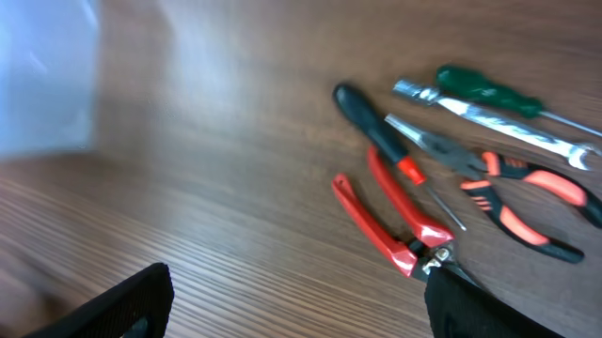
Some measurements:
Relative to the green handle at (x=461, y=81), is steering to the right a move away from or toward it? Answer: toward
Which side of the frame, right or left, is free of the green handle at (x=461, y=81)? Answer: left
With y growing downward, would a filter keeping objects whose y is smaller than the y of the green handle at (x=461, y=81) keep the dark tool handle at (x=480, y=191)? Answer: no
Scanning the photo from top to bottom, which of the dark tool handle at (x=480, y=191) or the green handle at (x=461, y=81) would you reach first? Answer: the green handle
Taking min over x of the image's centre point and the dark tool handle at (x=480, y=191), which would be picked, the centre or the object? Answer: the centre
